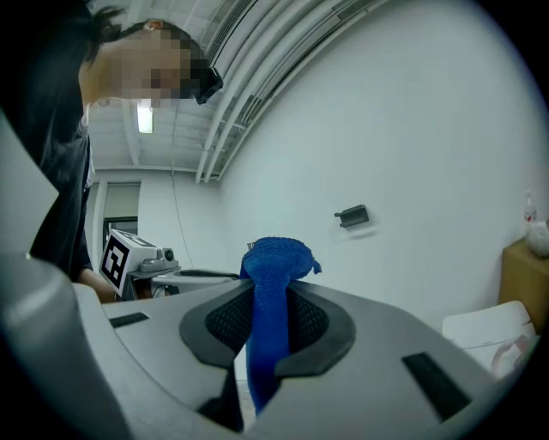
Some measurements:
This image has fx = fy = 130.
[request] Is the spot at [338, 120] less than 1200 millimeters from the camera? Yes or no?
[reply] Yes
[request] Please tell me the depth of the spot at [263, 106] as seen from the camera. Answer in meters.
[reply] 1.211 meters from the camera.
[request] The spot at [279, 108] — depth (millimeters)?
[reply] The camera is 1162 millimeters from the spot at [279, 108].
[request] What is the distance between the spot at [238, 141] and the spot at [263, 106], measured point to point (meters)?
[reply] Approximately 0.629 meters.
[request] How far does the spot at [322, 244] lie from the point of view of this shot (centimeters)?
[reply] I'd say 89.0 centimeters.
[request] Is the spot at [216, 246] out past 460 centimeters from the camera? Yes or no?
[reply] No
